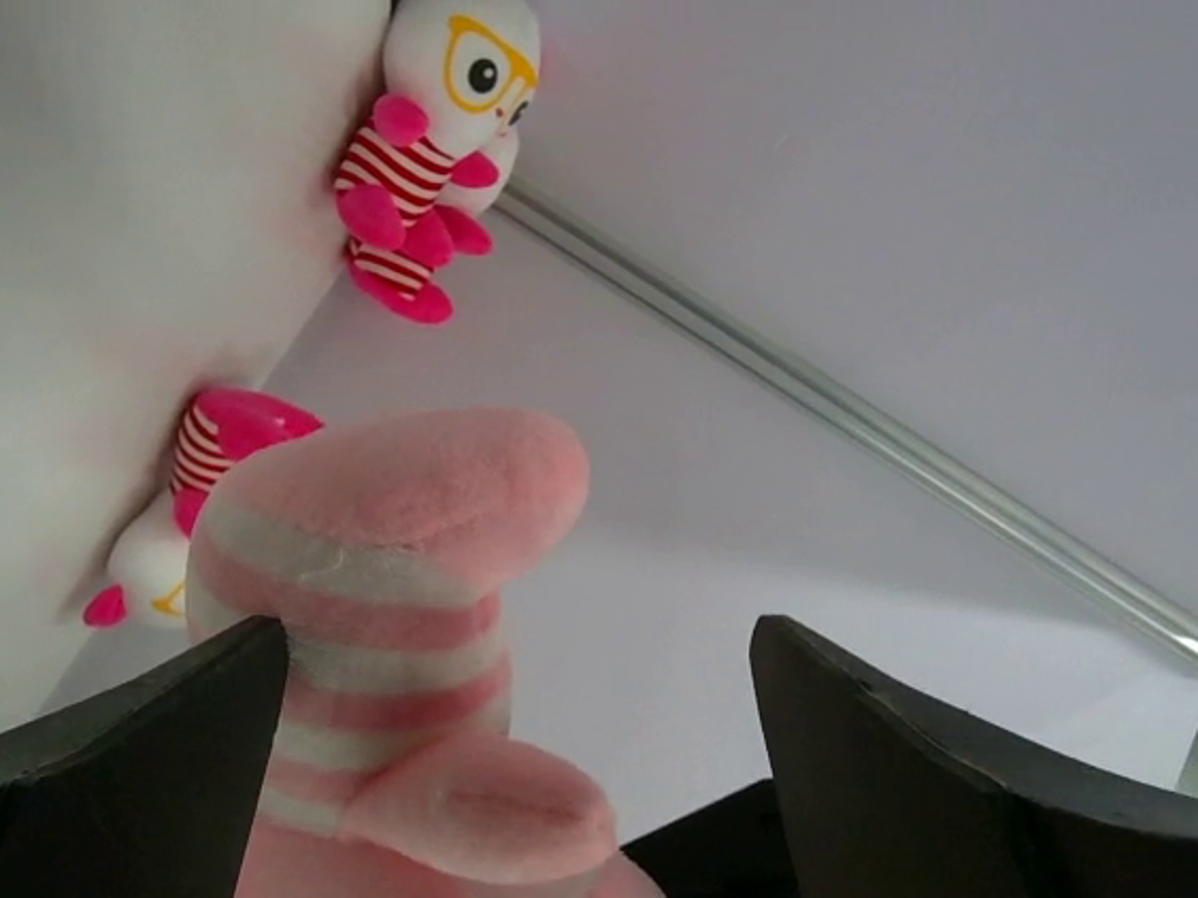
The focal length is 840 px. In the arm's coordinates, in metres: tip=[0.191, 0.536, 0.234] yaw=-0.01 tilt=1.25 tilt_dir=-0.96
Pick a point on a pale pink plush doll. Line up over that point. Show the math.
Pale pink plush doll: pixel (439, 873)
Spot straight below the gripper: (366, 546)
Gap right in the picture ≈ -0.051 m (measured in the arm's xy plane; from this camera angle, the point appears right of the landing spot)
Gap up in the picture ≈ -0.005 m
Picture right, in the arm's axes = (cos(yaw), sin(yaw)) = (cos(-0.01), sin(-0.01)) = (1.000, -0.010)
Picture up, in the arm's axes = (-sin(yaw), cos(yaw)) = (0.010, 1.000)
Move = gap right × picture right + gap up × picture up = -0.051 × (1.000, -0.010) + (-0.005) × (0.010, 1.000) = (-0.051, -0.004) m
Goal = tip + move = (0.191, 0.536) + (-0.051, -0.004) = (0.140, 0.532) m
Distance to move = √((-0.051)² + (-0.004)²) = 0.051 m
Lined up before the move (within 0.02 m)? 0.051 ≥ 0.02, so no
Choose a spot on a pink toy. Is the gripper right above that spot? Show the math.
Pink toy: pixel (230, 424)
Spot straight below the gripper: (366, 546)
Gap right in the picture ≈ -0.090 m
Gap up in the picture ≈ -0.399 m (measured in the arm's xy plane; from this camera angle, the point appears above the landing spot)
Picture right, in the arm's axes = (cos(yaw), sin(yaw)) = (cos(-0.01), sin(-0.01)) = (1.000, -0.010)
Picture up, in the arm's axes = (-sin(yaw), cos(yaw)) = (0.010, 1.000)
Move = gap right × picture right + gap up × picture up = -0.090 × (1.000, -0.010) + (-0.399) × (0.010, 1.000) = (-0.094, -0.398) m
Goal = tip + move = (0.191, 0.536) + (-0.094, -0.398) = (0.097, 0.138) m
Distance to move = √((-0.094)² + (-0.398)²) = 0.409 m
Lined up (within 0.02 m)? 0.409 ≥ 0.02, so no
